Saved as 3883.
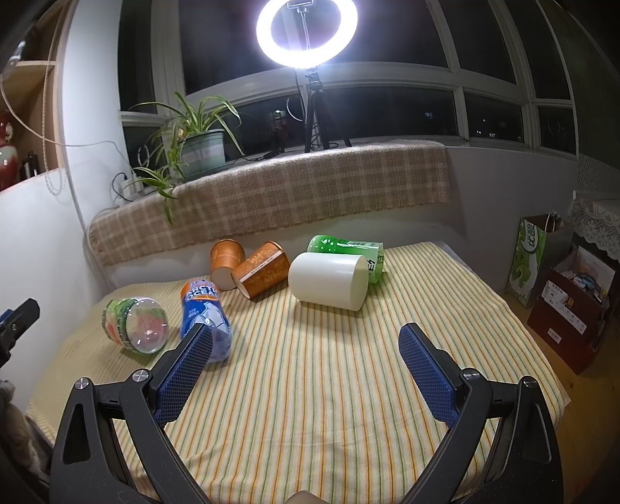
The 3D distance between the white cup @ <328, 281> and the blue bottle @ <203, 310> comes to 15.8 cm.
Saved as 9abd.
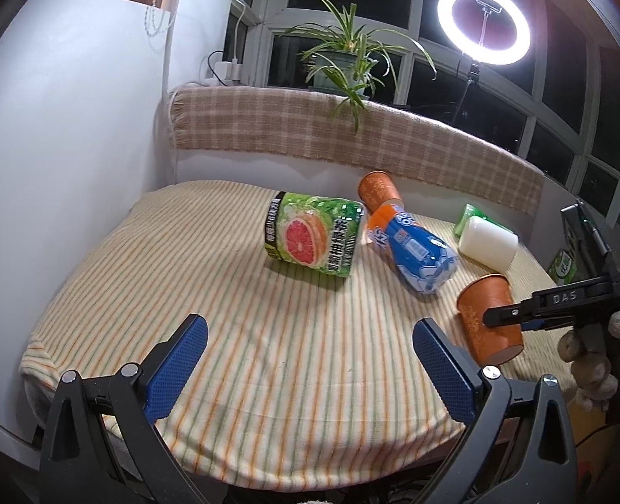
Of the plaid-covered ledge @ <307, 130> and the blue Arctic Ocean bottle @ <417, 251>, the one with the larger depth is the plaid-covered ledge.
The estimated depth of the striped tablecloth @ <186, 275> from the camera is 24.8 cm.
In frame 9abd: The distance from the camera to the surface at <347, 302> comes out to 25.8 cm.
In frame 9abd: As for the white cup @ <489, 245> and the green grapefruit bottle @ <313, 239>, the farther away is the white cup.
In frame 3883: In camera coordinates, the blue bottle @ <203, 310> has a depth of 26.3 cm.
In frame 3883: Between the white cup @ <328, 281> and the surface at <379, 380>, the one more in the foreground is the surface at <379, 380>.
